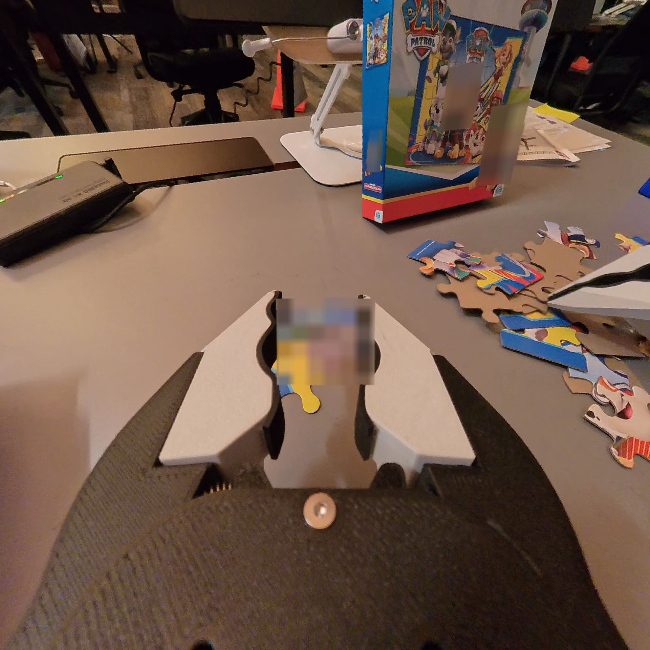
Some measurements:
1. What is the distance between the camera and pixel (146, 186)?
~29.7cm.
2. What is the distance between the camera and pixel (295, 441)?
~16.9cm.
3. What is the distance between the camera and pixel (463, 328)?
~23.0cm.
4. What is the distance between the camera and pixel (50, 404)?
~17.2cm.
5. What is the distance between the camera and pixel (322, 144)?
~40.4cm.
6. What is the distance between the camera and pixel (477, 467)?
~6.2cm.
